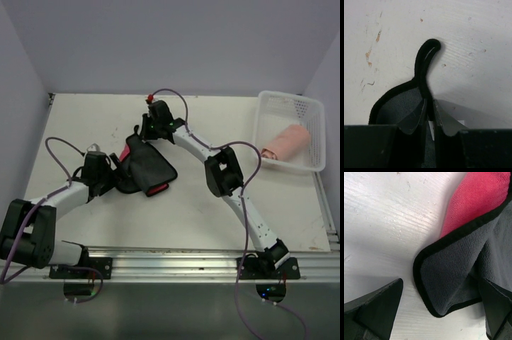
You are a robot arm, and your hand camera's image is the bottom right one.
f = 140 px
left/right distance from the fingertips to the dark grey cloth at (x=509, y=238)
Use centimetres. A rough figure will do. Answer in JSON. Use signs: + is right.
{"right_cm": 10}

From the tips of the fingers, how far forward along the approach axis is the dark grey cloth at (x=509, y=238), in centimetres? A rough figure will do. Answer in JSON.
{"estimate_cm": 8}

